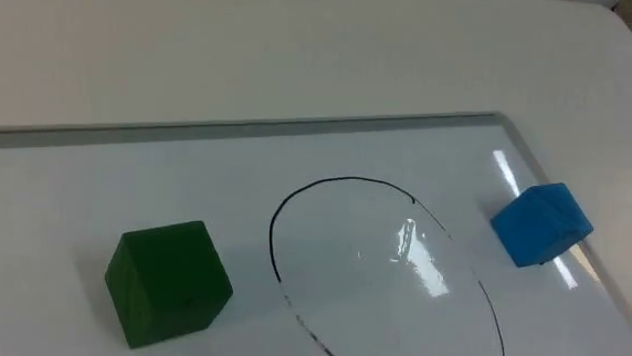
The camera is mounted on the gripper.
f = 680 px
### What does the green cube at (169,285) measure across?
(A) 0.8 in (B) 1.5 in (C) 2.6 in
C

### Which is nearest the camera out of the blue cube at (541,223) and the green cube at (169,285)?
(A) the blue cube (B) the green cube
B

